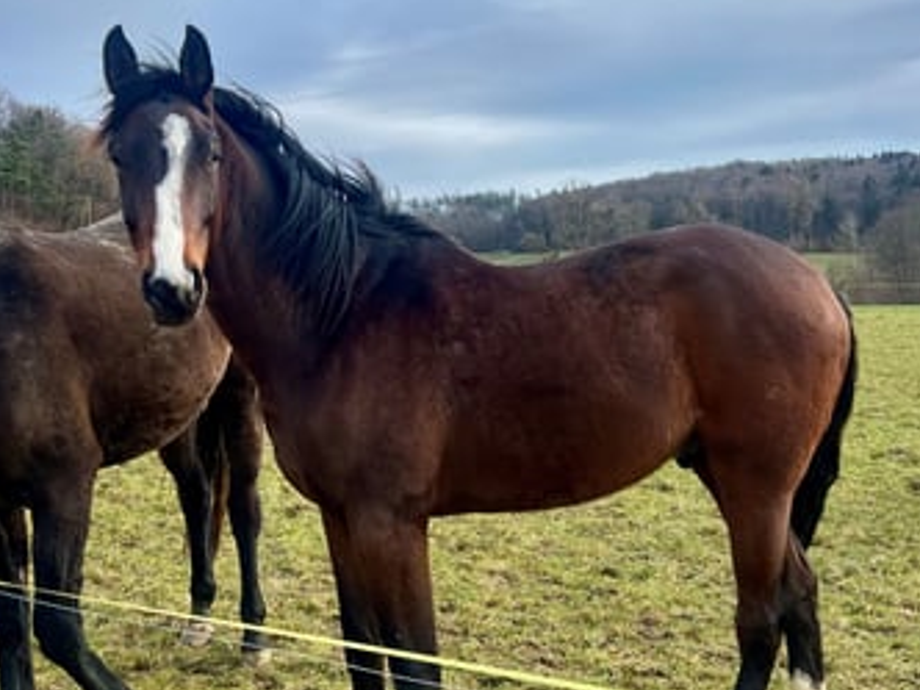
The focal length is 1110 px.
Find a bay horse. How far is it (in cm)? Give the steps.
Position in the image: (491, 394)
Opposite edges: (101, 128), (816, 611)
Span in pixels = sqrt((816 - 101)**2 + (611 - 128)**2) = 863 px
Physical span ~ 225.0 cm
Distance from the camera = focal length * physical span / span in pixels = 1110 * 225.0 / 863 = 289.4 cm
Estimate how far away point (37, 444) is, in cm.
318.2
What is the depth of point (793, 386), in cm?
292.9
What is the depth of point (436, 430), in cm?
282.4
